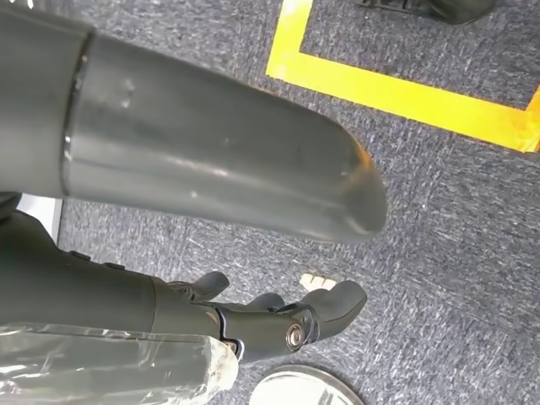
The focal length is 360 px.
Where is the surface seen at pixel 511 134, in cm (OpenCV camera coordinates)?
(36.3, -10.2, 54.7)

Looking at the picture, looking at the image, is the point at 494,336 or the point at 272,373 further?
the point at 272,373

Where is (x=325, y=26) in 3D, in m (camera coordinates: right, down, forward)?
(0.098, -0.311, 0.644)

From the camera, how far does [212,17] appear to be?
2.424ft

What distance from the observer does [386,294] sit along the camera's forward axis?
2.227 feet

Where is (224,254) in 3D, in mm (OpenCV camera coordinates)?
(-106, 120, 834)

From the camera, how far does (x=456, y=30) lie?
1.823 feet

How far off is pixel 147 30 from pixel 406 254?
72.6cm

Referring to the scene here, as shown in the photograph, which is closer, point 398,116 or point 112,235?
point 398,116

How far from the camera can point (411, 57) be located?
591 millimetres

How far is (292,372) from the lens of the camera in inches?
30.66

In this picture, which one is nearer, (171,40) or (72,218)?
(171,40)

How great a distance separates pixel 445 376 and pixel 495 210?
12.44 inches

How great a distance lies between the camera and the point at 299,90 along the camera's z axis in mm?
685

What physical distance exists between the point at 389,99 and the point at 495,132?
6.68 inches

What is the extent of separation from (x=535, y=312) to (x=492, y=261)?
3.96 inches

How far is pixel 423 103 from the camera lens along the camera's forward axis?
59.5cm

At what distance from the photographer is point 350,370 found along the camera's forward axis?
0.738 m

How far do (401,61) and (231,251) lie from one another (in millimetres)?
510

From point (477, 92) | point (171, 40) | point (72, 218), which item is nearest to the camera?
point (477, 92)

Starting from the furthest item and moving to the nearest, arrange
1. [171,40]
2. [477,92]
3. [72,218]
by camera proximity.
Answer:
[72,218], [171,40], [477,92]

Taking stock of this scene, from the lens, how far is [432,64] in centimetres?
57.9

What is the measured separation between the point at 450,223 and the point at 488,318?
172 mm
